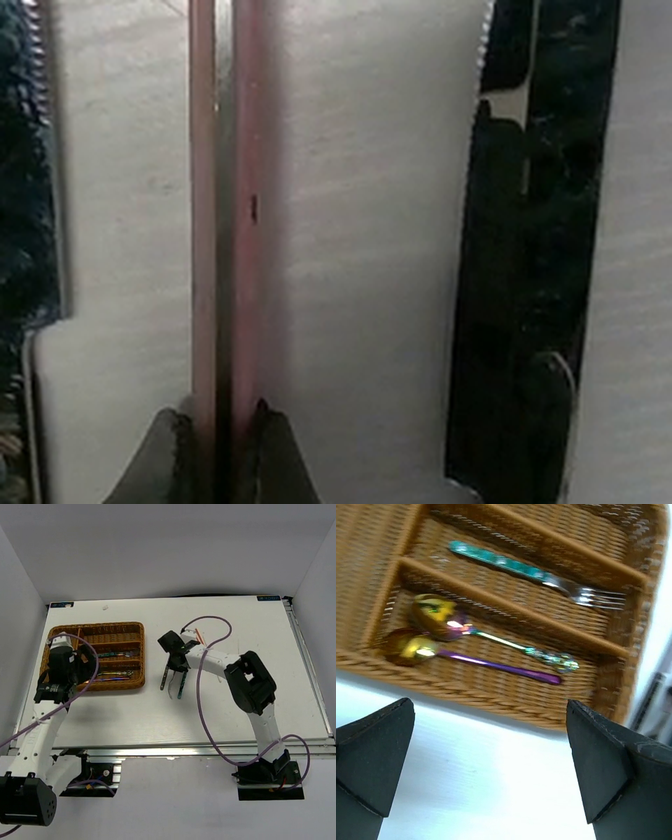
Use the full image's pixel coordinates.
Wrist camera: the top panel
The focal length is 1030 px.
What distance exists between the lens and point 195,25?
0.135 meters

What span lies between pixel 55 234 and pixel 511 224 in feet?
0.203

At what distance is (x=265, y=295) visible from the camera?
0.143 m

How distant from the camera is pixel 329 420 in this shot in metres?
0.146

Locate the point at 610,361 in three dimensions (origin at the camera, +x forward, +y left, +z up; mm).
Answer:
(141, -37, -15)

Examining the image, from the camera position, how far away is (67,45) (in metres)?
0.138

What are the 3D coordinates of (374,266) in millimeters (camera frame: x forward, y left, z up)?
(141, -5, -2)

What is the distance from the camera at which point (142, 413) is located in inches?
5.85

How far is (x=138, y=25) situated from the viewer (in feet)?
0.447

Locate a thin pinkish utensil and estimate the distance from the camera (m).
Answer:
(224, 75), 0.136 m

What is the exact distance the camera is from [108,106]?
13.9 cm

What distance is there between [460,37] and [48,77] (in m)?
0.055

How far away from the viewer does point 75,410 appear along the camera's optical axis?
15.0 cm

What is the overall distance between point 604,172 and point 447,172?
2.0 centimetres
